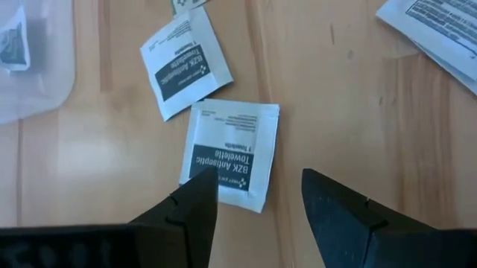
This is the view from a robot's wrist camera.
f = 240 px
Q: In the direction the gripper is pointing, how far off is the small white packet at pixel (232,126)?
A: Approximately 3.3 cm.
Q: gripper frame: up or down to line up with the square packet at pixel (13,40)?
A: Up.
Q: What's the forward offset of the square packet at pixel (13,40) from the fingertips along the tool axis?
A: Approximately 11.5 cm.
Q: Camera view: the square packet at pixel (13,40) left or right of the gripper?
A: Left.
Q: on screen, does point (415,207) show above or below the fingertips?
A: Below.
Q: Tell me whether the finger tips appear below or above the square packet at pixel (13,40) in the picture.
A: Below.
